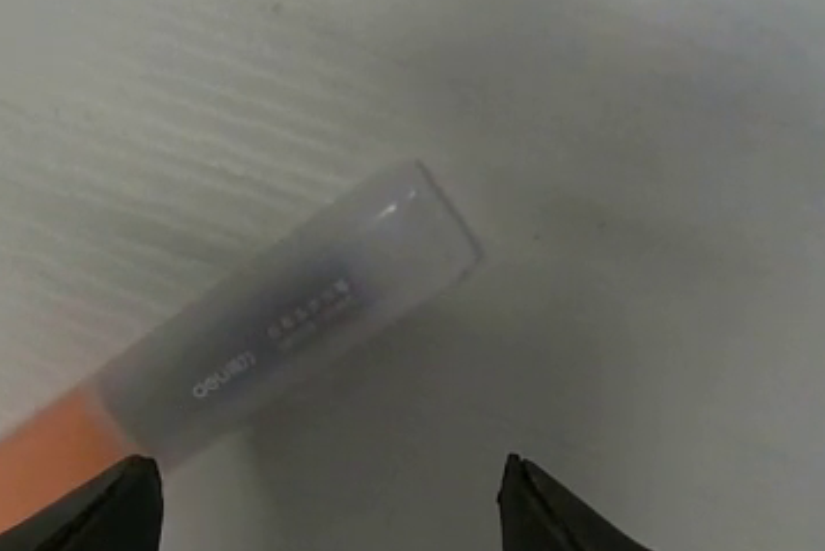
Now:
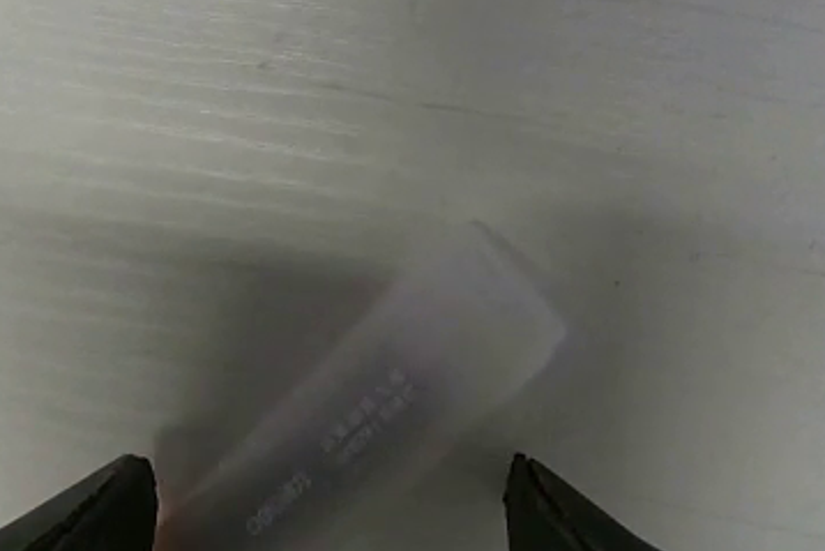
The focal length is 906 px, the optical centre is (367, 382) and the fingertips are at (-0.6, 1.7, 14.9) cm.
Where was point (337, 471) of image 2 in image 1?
[277, 352]
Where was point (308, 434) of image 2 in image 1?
[259, 322]
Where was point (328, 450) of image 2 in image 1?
[273, 337]
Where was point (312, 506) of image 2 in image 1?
[252, 383]
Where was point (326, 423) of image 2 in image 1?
[275, 315]
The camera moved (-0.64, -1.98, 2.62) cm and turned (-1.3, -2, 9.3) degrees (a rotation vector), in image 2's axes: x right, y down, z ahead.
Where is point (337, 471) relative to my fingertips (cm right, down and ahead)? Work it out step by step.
Same point in image 1: (277, 352)
Lens distortion: small
With the camera's turn undone = (277, 352) rotated by (1.3, 2, -9.3) degrees = (303, 344)
Parallax in y = 344 − 471 = -127 px
Pixels from centre = 344 − 382 = -38 px
Depth = (focal length × move down − pixels from centre × move ahead) / parallax = (906 × (-1.98) − (-38) × 2.62) / (-127) = (-1793.88 − (-99.56)) / (-127) = -1694.32 / (-127) = 13.3 cm
Right of the camera = (x − centre x) × depth / focal length = (337 − 367) × 13.3 / 906 = -0.4 cm
Down from the camera = (y − centre y) × depth / focal length = (471 − 382) × 13.3 / 906 = 1.3 cm
From the fingertips = (right, down, depth) − fingertips = (-0.4, 1.3, 13.3) − (-0.6, 1.7, 14.9) = (0.2, -0.4, -1.6) cm
Is that point where the fingertips would close? maybe
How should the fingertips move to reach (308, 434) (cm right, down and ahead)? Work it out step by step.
Same point in image 1: (259, 322)
Lens distortion: small
With the camera's turn undone = (259, 322) rotated by (1.3, 2, -9.3) degrees = (281, 317)
Parallax in y = 317 − 434 = -117 px
Pixels from centre = 317 − 382 = -65 px
Depth = (focal length × move down − pixels from centre × move ahead) / parallax = (906 × (-1.98) − (-65) × 2.62) / (-117) = (-1793.88 − (-170.3)) / (-117) = -1623.58 / (-117) = 13.9 cm
Right of the camera = (x − centre x) × depth / focal length = (308 − 367) × 13.9 / 906 = -0.9 cm
Down from the camera = (y − centre y) × depth / focal length = (434 − 382) × 13.9 / 906 = 0.8 cm
From the fingertips = (right, down, depth) − fingertips = (-0.9, 0.8, 13.9) − (-0.6, 1.7, 14.9) = (-0.3, -0.9, -1.0) cm
Is that point where the fingertips would close? maybe
